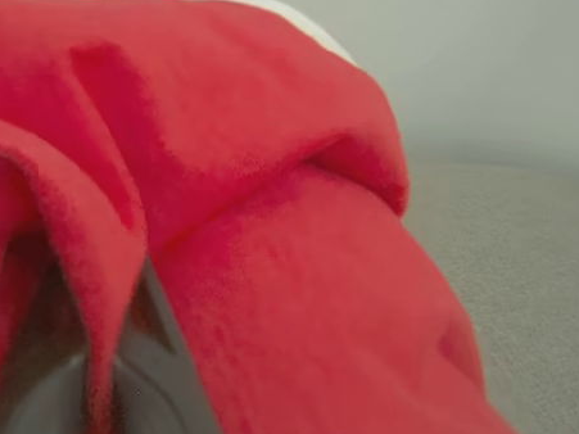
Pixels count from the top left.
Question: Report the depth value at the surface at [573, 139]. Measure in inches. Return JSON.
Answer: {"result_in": 26.0}

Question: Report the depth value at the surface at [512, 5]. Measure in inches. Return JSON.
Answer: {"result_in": 19.8}

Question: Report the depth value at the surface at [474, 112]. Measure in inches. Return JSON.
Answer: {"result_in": 22.6}

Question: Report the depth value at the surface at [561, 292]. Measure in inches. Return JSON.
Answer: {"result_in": 16.3}

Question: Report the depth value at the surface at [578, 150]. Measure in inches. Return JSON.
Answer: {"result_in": 26.6}

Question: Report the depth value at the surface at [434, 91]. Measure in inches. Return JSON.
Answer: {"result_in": 21.1}

